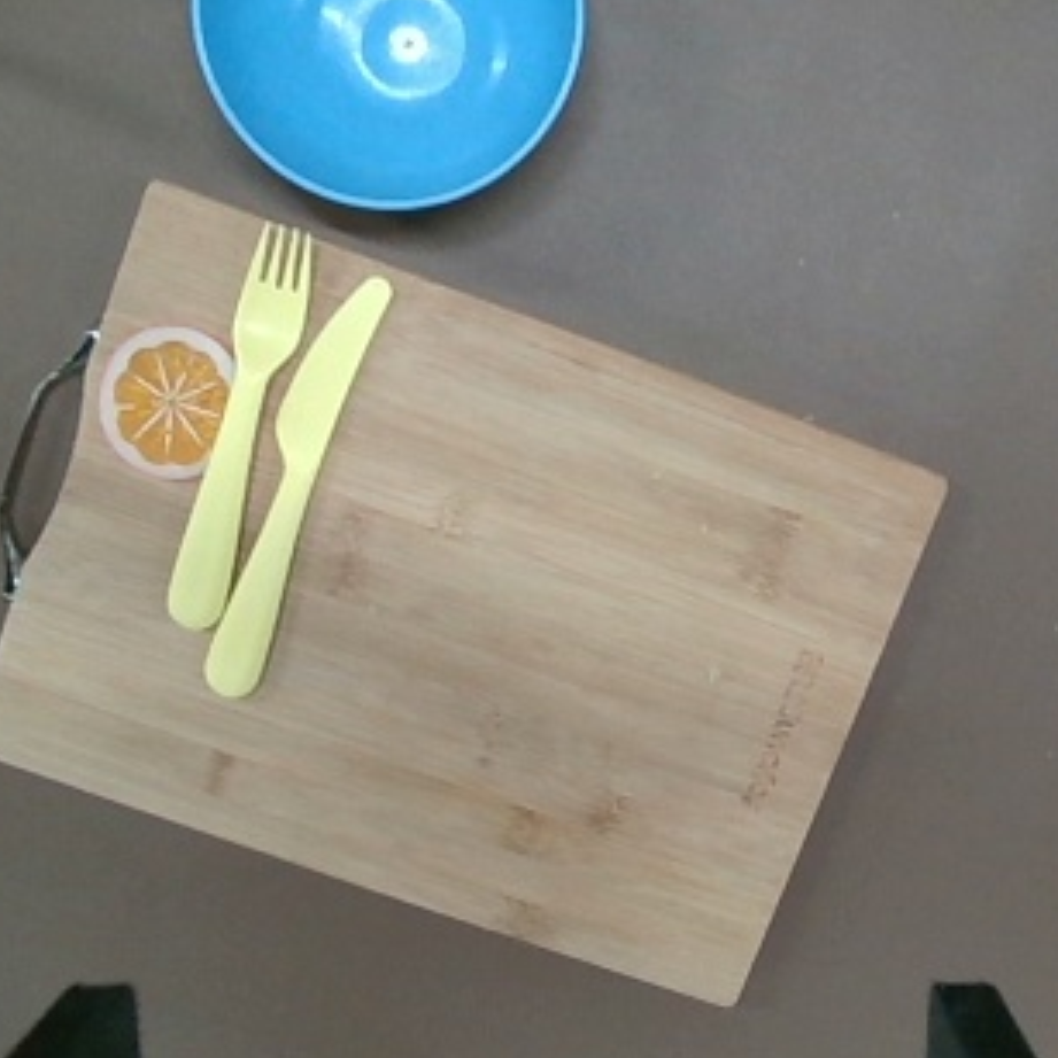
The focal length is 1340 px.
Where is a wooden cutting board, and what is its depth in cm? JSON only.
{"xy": [597, 587], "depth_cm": 52.9}
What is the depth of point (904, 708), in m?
0.555
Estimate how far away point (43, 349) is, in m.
0.523
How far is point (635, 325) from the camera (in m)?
0.530
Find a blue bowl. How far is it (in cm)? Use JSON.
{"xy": [391, 1], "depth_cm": 50.0}
